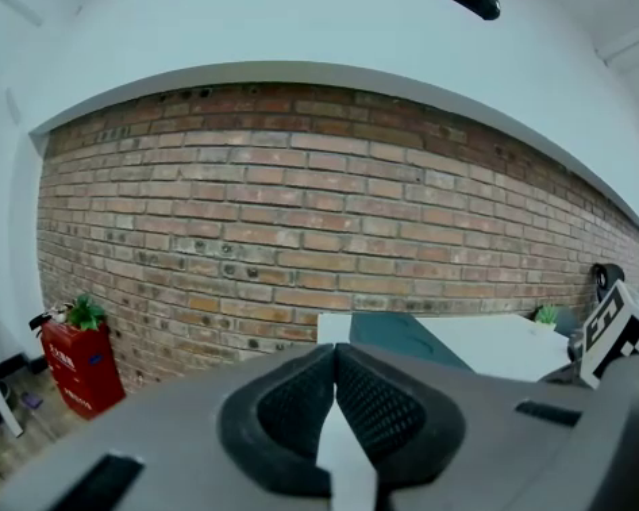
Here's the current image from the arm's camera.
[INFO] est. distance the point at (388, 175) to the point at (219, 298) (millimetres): 637
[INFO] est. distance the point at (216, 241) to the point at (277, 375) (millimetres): 591
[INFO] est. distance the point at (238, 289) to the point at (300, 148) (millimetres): 461
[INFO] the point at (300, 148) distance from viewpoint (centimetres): 54.9
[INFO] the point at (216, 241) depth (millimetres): 582
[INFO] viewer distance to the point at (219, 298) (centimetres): 60.3
